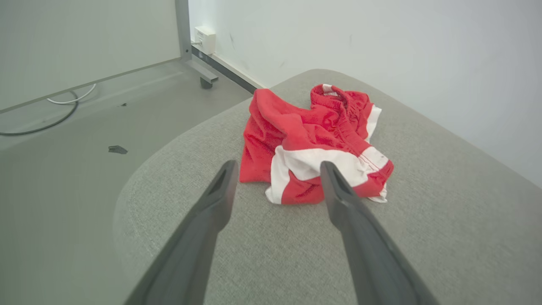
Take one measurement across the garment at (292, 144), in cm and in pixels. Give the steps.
Physical size ≈ 13.1 cm
Edges: (244, 146), (368, 142)
Size in pixels = √((368 - 244)² + (146 - 142)²) = 124 px
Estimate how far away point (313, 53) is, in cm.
64.4
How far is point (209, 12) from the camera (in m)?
0.813
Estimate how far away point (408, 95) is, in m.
0.539
